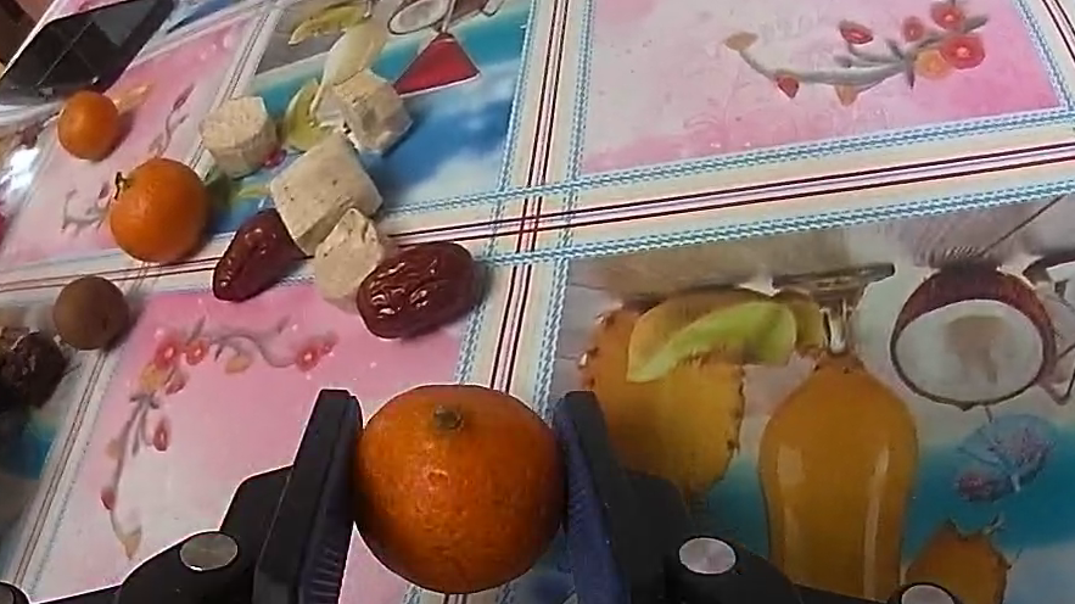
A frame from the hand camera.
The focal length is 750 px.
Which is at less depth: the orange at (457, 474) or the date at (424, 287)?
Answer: The orange
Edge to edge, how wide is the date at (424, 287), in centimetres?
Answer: 1.9cm
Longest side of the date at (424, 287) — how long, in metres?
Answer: 0.028m
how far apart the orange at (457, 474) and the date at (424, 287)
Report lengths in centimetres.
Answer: 7.1cm
